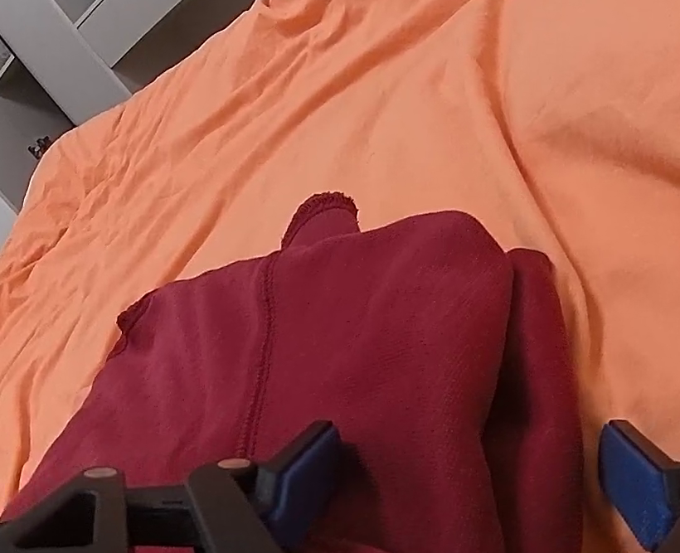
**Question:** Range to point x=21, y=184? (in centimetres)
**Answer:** Roughly 209.9cm

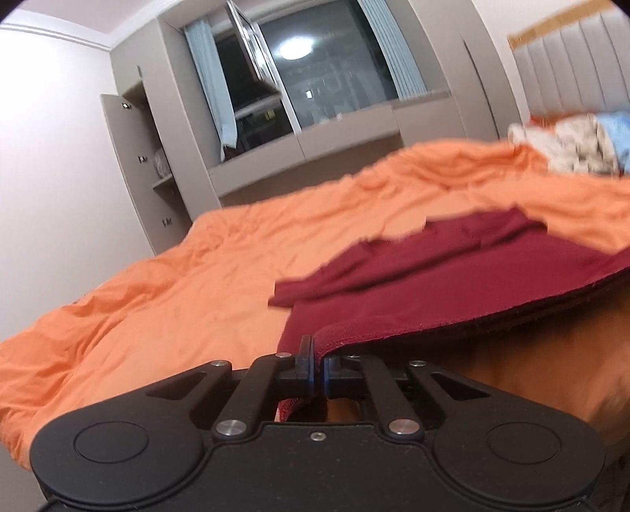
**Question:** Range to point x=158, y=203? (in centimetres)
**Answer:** Roughly 210.3cm

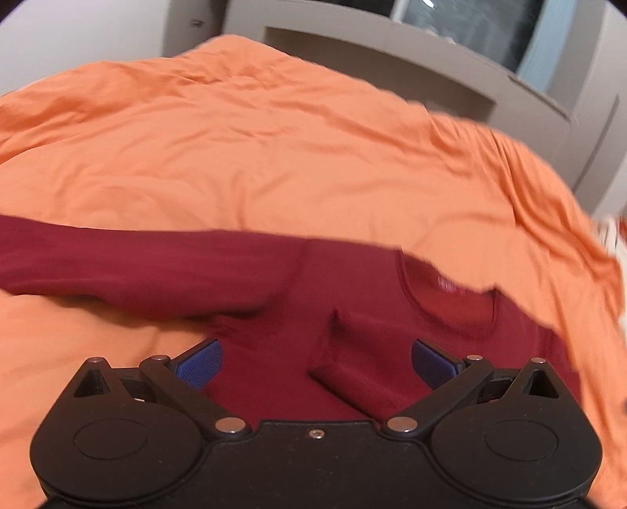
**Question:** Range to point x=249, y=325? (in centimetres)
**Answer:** Roughly 24.4cm

